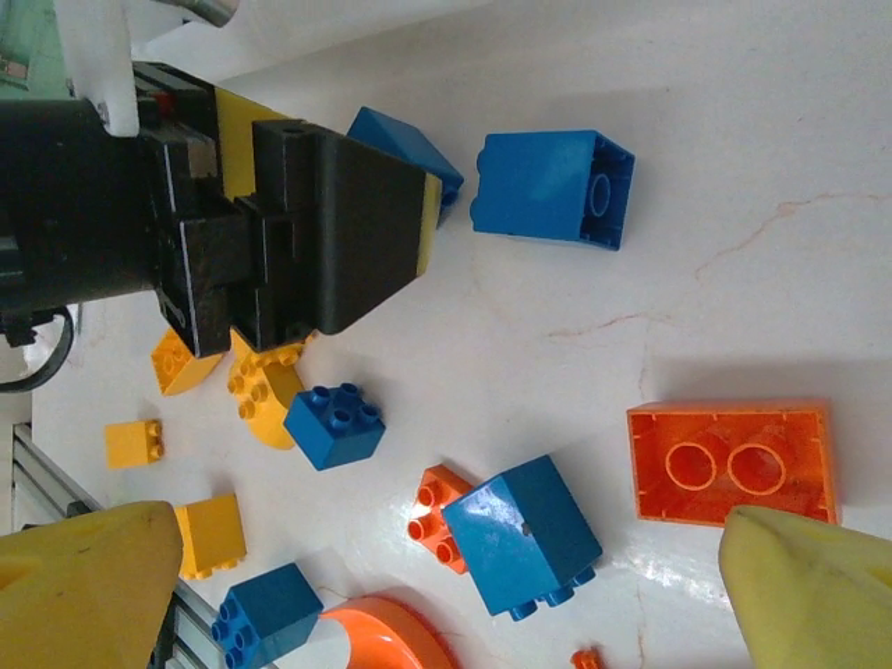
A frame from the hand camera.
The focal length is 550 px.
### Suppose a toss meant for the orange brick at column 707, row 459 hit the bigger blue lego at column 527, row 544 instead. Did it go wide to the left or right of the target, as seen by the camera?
left

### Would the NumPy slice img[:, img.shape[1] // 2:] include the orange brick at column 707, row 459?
yes

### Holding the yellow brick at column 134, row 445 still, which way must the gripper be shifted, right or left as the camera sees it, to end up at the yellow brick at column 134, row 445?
left

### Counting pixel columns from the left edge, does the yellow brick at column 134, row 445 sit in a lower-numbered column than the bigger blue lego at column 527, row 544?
yes

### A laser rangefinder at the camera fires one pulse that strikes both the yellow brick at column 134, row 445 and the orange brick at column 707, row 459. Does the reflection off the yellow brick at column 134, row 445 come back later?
yes

